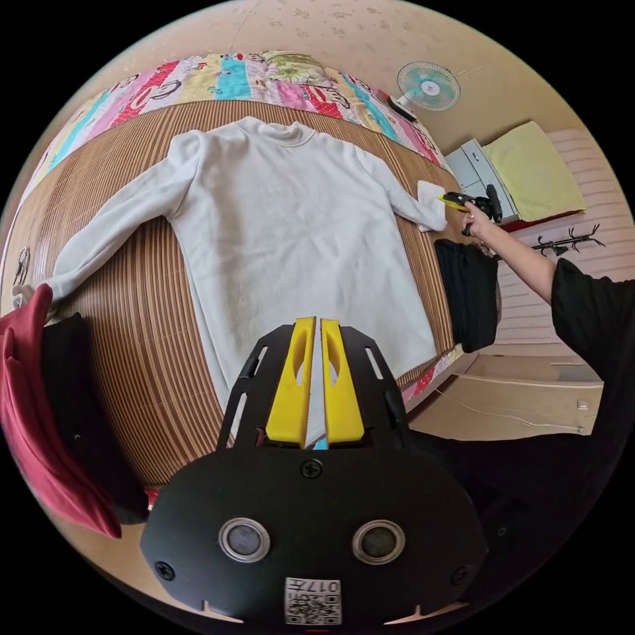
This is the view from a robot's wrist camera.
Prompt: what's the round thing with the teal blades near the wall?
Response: it's a small electric fan.

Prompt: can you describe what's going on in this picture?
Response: a white long-sleeved top is spread out on a bed with a bamboo-style mat, with folded dark and red clothes at the sides and a person's arm holding a yellow-tipped gripper over one sleeve.

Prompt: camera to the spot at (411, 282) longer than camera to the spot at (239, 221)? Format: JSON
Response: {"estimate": true}

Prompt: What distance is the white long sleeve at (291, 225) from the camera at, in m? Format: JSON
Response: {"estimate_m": 0.314}

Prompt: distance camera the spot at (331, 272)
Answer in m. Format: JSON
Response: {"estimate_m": 0.336}

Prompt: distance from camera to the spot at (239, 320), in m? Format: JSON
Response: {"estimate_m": 0.260}

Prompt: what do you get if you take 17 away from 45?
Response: 28

